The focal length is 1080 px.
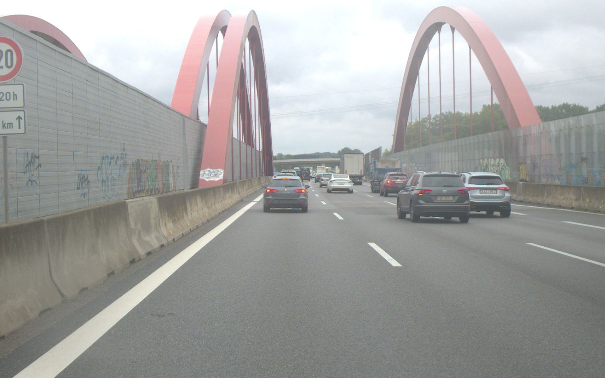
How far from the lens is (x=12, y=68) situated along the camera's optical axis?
17386mm

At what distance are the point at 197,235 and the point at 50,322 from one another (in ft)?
49.7

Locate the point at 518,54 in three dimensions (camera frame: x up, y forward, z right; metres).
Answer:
(9.19, 76.29, 15.37)

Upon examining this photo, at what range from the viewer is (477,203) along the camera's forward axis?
32558 mm

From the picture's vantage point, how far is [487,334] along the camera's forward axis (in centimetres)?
1032

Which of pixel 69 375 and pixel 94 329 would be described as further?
pixel 94 329

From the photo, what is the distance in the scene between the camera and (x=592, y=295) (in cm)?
1384

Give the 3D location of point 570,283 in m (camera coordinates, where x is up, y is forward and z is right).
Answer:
(-1.39, 15.45, 3.87)

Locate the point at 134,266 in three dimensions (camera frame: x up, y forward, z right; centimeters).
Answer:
(-125, 1664, -256)

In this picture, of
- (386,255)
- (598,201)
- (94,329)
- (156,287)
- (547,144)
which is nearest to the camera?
(94,329)

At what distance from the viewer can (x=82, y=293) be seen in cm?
1290

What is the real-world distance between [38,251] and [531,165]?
5383cm

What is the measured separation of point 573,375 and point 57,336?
463cm

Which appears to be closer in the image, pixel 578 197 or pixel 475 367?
pixel 475 367

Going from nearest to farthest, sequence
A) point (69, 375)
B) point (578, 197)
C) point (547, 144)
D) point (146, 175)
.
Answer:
1. point (69, 375)
2. point (146, 175)
3. point (578, 197)
4. point (547, 144)

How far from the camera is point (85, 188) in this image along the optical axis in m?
28.2

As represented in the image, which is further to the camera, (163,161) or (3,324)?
(163,161)

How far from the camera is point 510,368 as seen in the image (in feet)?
28.0

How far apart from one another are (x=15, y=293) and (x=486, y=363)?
459 cm

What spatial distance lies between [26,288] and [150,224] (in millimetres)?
8764

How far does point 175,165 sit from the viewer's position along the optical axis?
162 ft

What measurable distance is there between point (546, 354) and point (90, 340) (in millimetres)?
4040

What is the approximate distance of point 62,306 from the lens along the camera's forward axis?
467 inches
